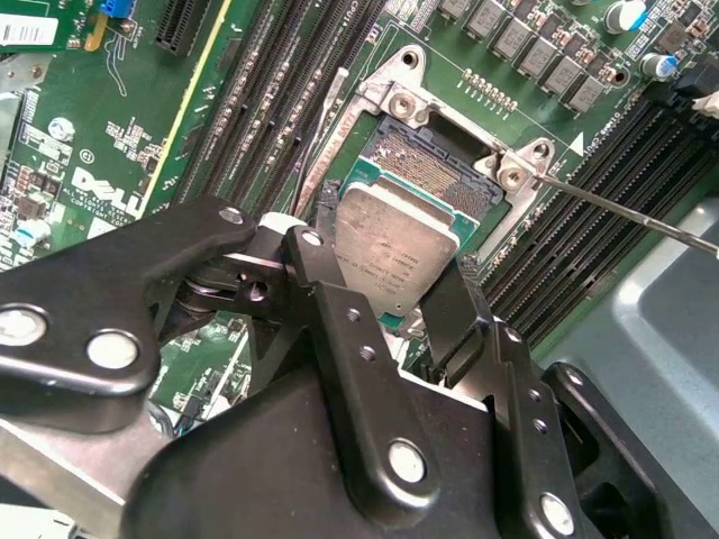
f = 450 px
| the cpu near x=399, y=250 observed depth | 14.6 cm. |
| estimated depth of point x=272, y=394 | 7.2 cm. |
| point x=494, y=109 z-depth | 15.0 cm. |
| far object point x=406, y=426 vs point x=612, y=239 | Point x=612, y=239. |
